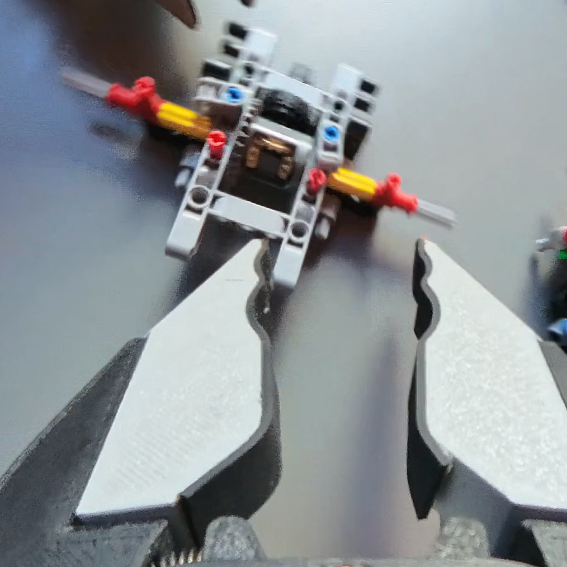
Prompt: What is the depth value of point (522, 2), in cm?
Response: I'd say 18.8 cm.

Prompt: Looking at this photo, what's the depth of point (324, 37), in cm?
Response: The camera is 17.8 cm from point (324, 37).

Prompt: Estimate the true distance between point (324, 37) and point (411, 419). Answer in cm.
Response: roughly 15.7 cm

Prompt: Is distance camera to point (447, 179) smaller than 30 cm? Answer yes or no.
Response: Yes

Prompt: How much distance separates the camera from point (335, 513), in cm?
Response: 15.0 cm.

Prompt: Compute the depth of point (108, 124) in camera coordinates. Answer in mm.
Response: Close to 166 mm.

